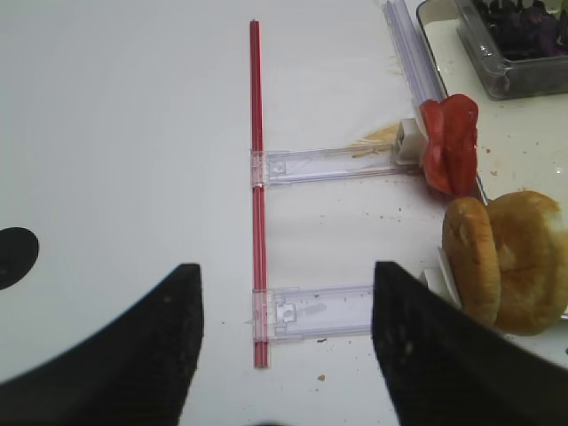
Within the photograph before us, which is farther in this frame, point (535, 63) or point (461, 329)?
point (535, 63)

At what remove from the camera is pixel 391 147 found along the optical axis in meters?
0.413

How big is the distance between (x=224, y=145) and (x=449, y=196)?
0.216 m

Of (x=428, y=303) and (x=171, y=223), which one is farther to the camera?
(x=171, y=223)

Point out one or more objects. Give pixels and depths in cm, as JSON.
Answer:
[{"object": "bun halves", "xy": [511, 263], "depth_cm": 27.8}]

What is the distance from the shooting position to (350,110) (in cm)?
44.3

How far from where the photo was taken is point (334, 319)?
1.081 feet

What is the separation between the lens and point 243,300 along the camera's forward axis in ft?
1.126

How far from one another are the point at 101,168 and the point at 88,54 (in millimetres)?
181

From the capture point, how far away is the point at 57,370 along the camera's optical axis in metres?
0.068

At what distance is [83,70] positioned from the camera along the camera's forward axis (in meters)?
0.510

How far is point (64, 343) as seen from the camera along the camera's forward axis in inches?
13.26

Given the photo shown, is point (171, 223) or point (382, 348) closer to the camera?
point (382, 348)

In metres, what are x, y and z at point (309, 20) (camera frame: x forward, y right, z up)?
(0.527, 0.029, 0.208)

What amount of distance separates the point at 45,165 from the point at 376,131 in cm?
32.9

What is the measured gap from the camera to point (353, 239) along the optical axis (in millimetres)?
365

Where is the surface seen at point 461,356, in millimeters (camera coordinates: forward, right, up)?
(71, 29, -27)

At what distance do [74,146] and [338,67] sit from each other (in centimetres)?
28.9
